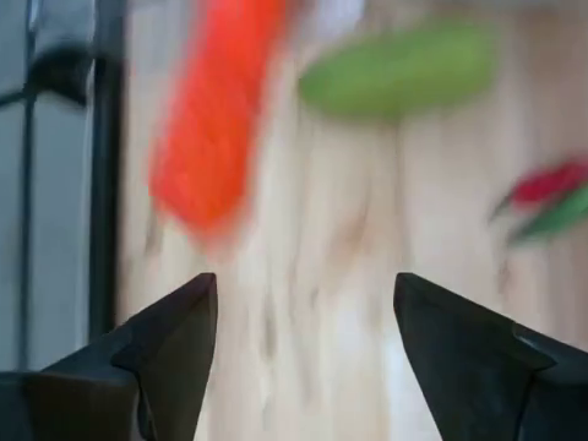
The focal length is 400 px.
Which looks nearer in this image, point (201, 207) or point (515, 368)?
point (515, 368)

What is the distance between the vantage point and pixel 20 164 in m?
1.646

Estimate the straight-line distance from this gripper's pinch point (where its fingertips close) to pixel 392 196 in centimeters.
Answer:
17.3

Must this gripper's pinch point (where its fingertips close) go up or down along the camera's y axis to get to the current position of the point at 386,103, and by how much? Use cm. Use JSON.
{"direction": "up", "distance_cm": 9.3}

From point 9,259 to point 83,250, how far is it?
5.385 feet

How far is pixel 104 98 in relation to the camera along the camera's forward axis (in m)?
0.353

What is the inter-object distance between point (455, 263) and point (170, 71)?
0.279 metres

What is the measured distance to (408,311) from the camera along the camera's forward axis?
9.9 cm

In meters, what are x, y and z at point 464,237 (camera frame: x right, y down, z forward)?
(0.105, 0.010, 0.250)

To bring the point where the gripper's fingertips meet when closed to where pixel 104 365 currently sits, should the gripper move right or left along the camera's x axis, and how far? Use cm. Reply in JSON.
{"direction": "left", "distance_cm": 3.2}

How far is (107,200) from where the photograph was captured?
0.343 metres

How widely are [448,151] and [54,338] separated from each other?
5.479ft

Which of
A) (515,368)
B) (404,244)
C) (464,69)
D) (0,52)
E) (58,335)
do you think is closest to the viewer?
(515,368)

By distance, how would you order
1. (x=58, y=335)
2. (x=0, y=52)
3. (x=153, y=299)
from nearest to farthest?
(x=153, y=299) → (x=58, y=335) → (x=0, y=52)

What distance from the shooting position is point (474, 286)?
0.245 metres

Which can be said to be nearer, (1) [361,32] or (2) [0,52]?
(1) [361,32]

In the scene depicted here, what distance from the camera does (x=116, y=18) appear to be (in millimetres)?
366

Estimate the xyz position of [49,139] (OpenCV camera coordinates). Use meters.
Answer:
(-1.021, -0.341, 1.591)

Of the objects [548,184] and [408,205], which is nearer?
[548,184]

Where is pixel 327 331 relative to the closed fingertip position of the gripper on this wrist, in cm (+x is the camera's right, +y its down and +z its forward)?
(1.9, 5.6, 16.3)

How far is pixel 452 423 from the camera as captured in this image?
81 millimetres

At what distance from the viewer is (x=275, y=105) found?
30.7 centimetres

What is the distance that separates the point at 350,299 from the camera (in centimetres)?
27.0

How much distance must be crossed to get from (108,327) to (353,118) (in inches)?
10.45

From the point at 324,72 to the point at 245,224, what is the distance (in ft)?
0.403

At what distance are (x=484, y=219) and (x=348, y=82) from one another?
118 mm

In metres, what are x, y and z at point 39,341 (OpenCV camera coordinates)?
(-1.009, 0.479, 1.500)
